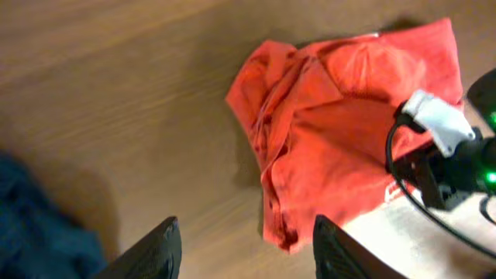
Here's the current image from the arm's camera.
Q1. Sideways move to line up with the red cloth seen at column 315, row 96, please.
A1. 8.9 centimeters to the right

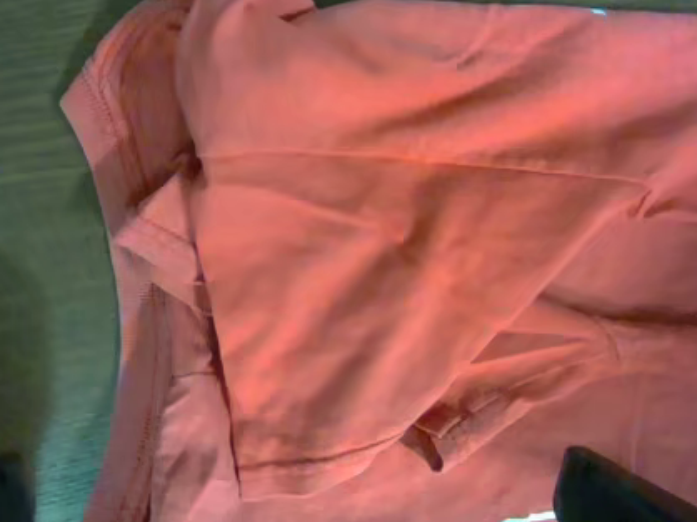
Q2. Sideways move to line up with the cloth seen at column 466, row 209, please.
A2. 7.3 centimeters to the right

